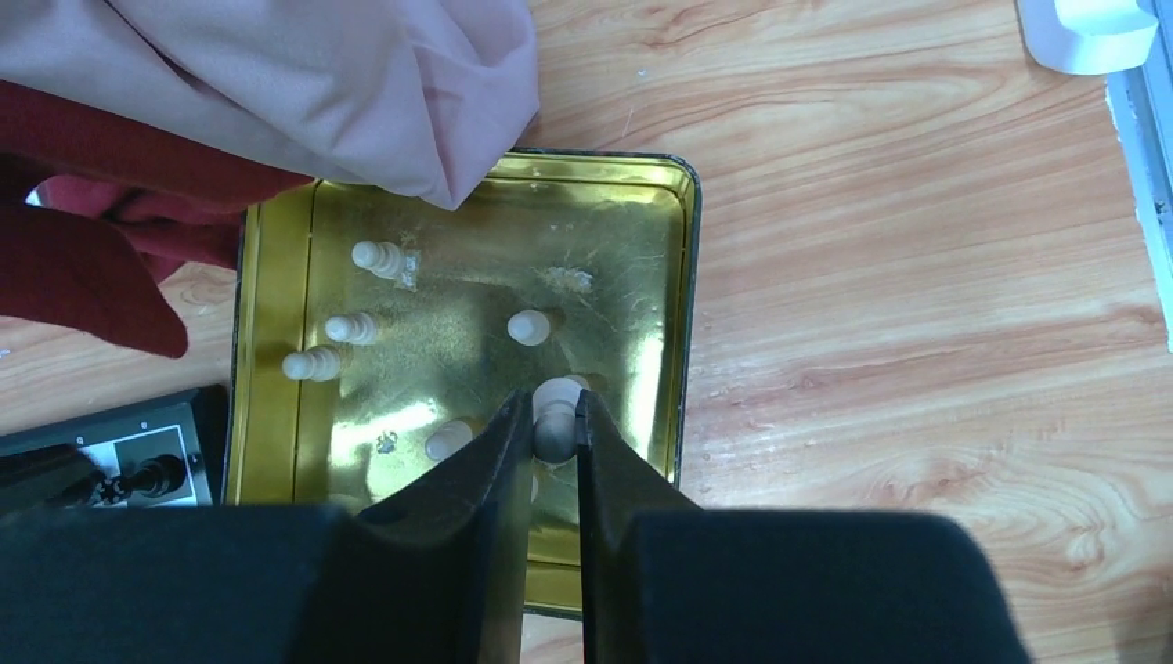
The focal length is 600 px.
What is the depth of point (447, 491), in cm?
8.4
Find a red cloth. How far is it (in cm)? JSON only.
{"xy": [75, 255], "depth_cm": 14.6}
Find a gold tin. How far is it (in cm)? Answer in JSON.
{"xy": [567, 241], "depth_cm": 26.2}
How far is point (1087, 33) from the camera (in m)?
0.223
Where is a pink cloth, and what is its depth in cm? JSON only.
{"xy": [356, 90], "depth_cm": 14.5}
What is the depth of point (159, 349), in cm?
15.9
